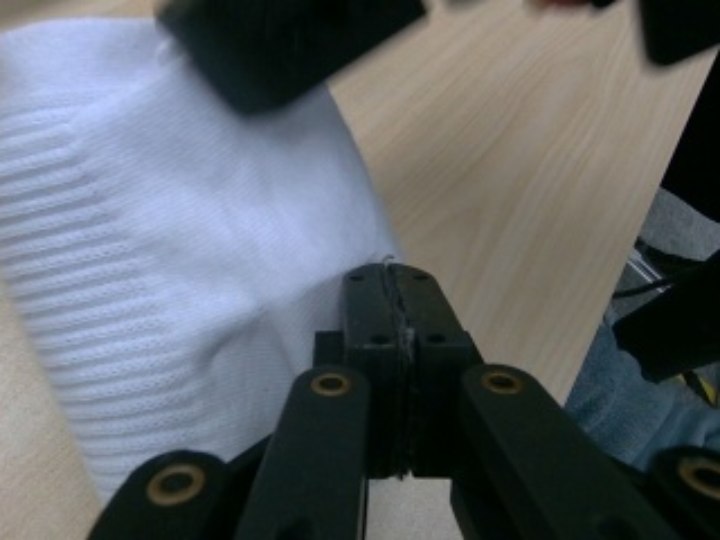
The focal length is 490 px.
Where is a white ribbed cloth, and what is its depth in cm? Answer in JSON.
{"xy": [183, 219], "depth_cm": 8.4}
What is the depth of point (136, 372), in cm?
7.2
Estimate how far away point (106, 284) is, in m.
0.071
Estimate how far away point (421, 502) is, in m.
0.133
